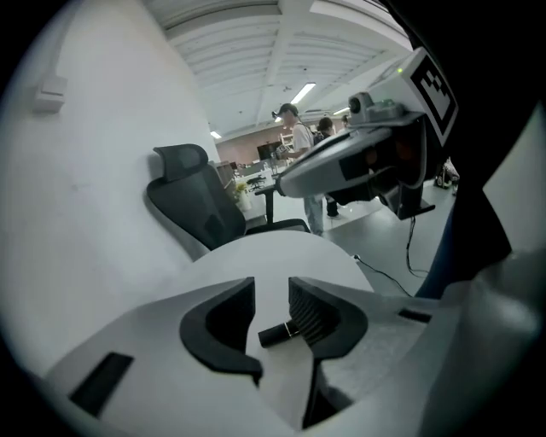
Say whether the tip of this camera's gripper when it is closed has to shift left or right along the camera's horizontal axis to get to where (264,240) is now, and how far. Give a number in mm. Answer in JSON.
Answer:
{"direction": "left", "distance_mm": 29}

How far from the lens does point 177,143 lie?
0.683 meters

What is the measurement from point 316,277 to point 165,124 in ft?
3.399

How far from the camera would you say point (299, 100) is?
3214mm

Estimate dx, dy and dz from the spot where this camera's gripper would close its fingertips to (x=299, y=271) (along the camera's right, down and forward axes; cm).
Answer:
(4.4, 4.8, 11.7)

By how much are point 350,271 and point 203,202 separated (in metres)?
0.664

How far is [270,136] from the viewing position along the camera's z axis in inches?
171.90

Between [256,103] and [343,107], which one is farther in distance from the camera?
[343,107]

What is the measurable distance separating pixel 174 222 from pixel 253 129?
5.009m

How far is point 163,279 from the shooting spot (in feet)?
1.143

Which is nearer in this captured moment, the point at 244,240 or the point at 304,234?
the point at 304,234

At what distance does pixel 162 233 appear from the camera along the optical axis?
0.424 metres

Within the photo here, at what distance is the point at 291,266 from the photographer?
0.243 metres

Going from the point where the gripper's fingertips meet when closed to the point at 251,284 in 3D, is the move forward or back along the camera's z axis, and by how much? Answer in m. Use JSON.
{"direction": "back", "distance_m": 0.024}

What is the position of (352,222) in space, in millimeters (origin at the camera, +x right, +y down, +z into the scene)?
(1080, 64, 1559)

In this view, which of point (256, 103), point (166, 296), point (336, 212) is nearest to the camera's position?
point (166, 296)

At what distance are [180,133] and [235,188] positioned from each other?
702mm

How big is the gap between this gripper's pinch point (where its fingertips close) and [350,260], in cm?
17.5

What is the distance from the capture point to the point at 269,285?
0.217 m

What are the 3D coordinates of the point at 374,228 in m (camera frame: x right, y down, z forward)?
(1.269, 0.133, 1.342)

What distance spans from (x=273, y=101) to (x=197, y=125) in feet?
10.479

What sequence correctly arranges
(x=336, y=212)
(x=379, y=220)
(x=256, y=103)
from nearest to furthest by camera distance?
(x=379, y=220) < (x=336, y=212) < (x=256, y=103)

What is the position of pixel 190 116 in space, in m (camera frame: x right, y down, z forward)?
(-0.802, -1.002, 0.961)

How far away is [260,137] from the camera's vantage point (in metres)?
4.367

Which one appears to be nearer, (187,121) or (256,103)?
(187,121)

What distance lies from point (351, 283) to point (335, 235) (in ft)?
4.594

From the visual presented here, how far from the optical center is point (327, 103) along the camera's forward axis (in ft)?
10.773
